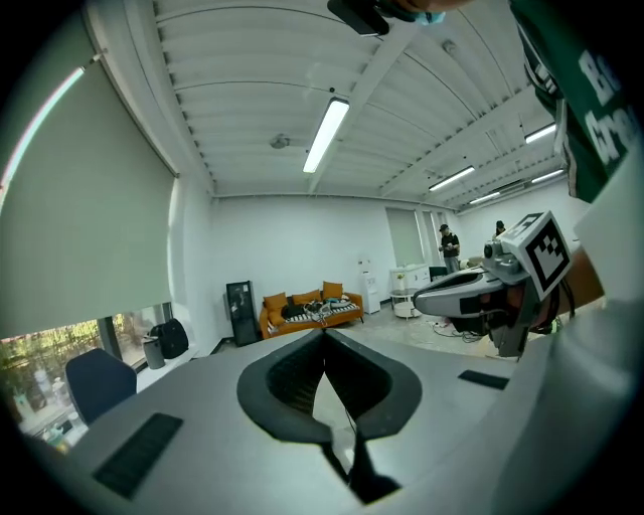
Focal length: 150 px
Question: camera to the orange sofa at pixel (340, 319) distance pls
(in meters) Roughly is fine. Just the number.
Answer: 2.66

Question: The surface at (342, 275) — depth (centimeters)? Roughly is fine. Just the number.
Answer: 367

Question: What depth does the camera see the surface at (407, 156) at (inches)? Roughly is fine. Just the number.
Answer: 108

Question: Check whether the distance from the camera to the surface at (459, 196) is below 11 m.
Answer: yep

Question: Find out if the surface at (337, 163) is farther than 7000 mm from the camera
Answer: nope

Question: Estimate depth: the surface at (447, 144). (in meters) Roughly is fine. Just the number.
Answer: 2.15

